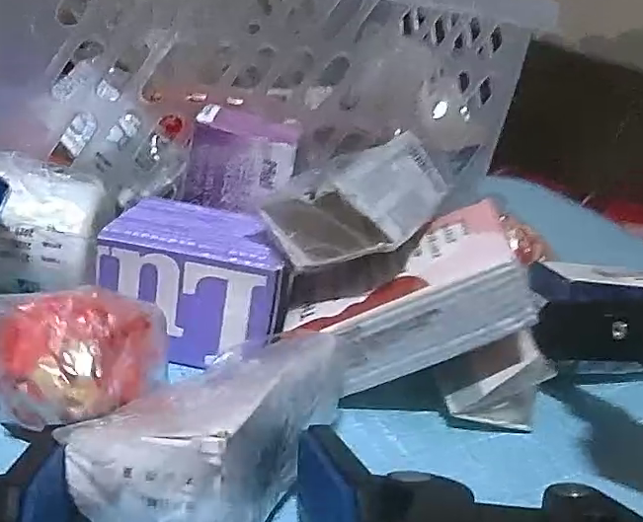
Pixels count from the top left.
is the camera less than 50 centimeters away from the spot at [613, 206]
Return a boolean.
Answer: false
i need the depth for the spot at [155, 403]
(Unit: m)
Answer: 0.146 meters
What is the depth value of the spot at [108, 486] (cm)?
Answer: 13.0 centimeters
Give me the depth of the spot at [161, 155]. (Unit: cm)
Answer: 26.1 centimeters
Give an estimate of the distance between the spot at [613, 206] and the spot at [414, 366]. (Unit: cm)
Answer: 89.2 centimeters
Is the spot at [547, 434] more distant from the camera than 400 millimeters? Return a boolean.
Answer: false
